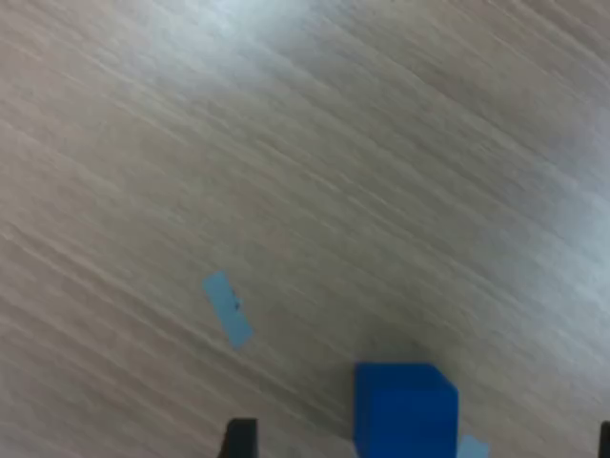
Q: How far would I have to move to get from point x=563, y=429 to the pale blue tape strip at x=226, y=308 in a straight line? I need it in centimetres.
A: 11.7 cm
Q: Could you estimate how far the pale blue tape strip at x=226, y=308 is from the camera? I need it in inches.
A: 7.2 in
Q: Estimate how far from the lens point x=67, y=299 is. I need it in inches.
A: 7.1 in
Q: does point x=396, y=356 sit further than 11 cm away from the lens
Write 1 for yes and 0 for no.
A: 1
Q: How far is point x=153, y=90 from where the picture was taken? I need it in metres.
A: 0.178 m
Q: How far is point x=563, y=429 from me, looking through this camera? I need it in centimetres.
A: 19.3 cm
